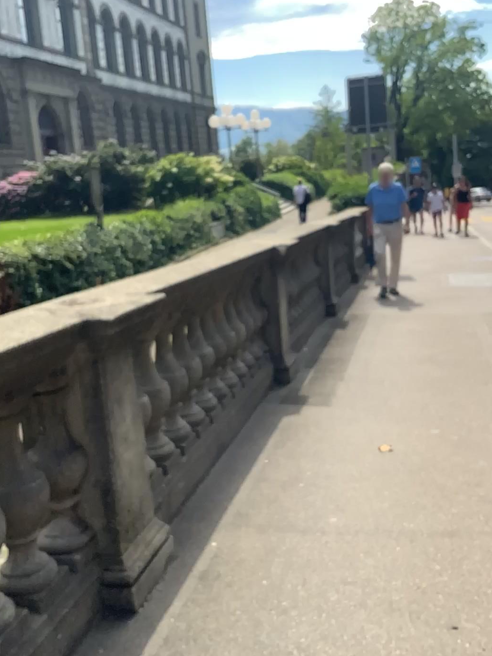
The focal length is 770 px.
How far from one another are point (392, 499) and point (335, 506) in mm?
276

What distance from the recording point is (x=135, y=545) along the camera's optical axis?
9.31 feet

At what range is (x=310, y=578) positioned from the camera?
9.38 feet

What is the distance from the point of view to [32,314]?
7.35 feet

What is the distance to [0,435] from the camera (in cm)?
224

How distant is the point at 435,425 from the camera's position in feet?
15.0

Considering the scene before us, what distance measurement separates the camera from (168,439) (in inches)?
138

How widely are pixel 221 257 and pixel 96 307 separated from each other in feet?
5.43

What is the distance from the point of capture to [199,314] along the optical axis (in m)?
4.12

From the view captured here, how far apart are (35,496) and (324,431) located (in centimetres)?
244

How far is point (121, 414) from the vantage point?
8.79ft

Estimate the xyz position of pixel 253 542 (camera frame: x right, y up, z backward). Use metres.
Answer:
(0.03, -0.87, -3.15)

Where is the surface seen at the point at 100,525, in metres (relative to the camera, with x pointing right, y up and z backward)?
(-0.51, -0.68, -2.70)

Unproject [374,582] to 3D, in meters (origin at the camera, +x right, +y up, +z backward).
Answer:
(0.47, -0.92, -2.82)

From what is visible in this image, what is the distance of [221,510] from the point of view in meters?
3.44
